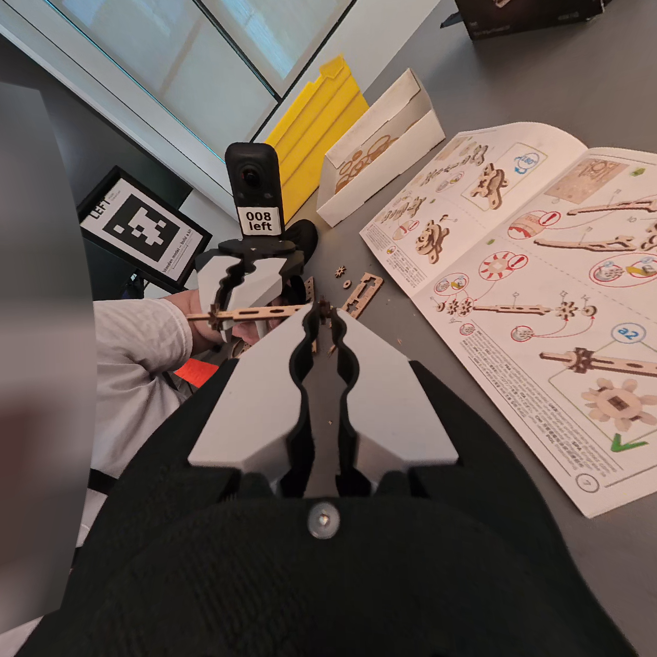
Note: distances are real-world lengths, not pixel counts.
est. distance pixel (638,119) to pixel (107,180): 41.8 in.
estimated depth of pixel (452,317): 7.2 in.
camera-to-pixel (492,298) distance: 6.7 in.
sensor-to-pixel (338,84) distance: 17.0 in.
